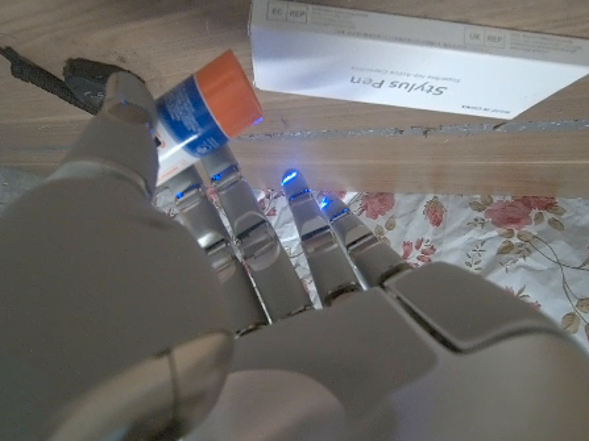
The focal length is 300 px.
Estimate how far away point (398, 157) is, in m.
0.357
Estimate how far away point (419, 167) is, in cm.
38.7
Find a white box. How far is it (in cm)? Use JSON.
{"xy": [335, 53], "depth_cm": 16.8}
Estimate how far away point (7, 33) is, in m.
0.207
